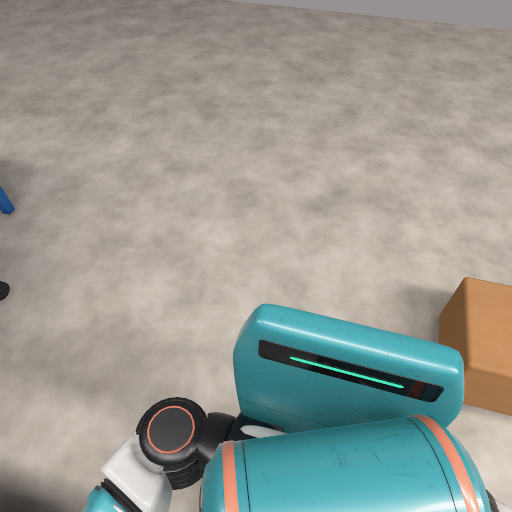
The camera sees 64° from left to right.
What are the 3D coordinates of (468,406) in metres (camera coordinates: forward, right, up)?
(1.805, 0.942, -0.667)

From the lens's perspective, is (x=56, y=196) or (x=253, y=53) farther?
(x=253, y=53)

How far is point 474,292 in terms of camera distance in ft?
5.801

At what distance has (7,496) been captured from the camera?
1594 mm

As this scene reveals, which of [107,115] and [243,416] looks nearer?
[243,416]

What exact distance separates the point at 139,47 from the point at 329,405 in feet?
14.508

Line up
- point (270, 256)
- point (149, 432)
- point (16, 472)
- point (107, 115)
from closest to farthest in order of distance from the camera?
point (149, 432) < point (16, 472) < point (270, 256) < point (107, 115)

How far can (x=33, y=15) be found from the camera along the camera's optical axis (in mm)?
4592

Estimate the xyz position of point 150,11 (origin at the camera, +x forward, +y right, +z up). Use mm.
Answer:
(4646, -1204, 2790)

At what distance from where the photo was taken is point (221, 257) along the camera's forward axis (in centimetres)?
235.1

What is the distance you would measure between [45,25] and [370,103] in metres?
3.613

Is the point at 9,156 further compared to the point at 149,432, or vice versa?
the point at 9,156

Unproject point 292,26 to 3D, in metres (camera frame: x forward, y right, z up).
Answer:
(4.366, 0.391, 2.461)

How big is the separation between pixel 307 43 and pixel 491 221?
266.6 cm

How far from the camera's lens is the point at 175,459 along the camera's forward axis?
52.4 centimetres

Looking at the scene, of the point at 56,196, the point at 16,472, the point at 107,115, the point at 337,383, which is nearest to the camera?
the point at 337,383

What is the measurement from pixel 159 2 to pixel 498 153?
13.517 ft

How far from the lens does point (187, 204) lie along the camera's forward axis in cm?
263.2

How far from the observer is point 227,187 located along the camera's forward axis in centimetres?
273.4

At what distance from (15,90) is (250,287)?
2944mm

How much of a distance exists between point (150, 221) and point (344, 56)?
104.99 inches

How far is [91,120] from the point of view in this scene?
3.250 m

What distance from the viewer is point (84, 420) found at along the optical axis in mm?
1775
